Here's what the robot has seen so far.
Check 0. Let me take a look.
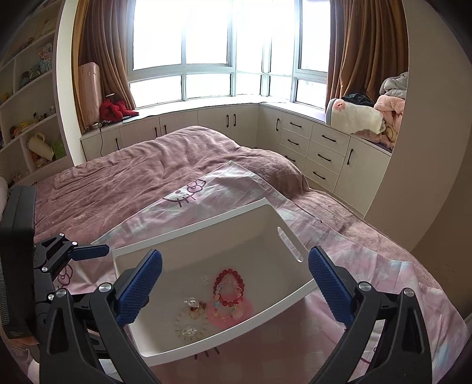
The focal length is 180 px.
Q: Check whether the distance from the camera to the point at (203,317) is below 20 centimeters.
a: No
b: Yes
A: a
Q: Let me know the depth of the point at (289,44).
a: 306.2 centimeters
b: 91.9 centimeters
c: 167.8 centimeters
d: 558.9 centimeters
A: c
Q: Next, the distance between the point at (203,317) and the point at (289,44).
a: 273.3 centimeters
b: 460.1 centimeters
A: a
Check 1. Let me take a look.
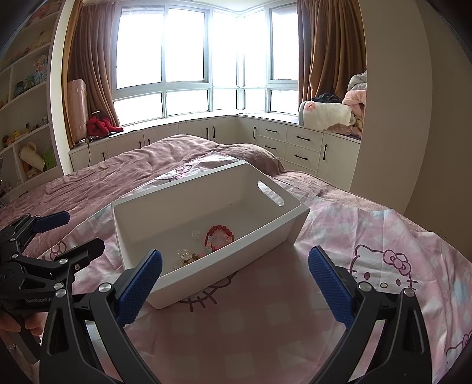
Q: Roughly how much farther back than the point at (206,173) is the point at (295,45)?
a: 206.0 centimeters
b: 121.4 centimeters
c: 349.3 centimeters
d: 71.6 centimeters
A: b
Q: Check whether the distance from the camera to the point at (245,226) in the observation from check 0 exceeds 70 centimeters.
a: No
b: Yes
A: a
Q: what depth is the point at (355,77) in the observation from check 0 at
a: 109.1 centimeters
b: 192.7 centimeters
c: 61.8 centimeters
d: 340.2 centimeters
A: a
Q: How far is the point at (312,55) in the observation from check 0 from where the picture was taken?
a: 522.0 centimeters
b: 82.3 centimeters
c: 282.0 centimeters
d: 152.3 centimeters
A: d
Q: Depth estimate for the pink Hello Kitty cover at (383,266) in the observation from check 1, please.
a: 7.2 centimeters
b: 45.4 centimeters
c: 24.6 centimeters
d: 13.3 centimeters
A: c
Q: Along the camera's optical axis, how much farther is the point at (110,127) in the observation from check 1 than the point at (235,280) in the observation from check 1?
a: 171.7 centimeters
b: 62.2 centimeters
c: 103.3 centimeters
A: c
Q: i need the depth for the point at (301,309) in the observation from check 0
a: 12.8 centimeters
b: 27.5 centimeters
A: b
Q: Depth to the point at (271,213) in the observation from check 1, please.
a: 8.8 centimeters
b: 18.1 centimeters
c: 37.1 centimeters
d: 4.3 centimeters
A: c
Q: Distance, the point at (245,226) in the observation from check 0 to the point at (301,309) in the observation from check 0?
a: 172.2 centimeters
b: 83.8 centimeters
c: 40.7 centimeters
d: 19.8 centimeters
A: d
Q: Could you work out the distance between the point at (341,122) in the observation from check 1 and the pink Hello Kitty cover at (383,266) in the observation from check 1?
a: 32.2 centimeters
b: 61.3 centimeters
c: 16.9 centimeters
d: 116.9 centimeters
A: d
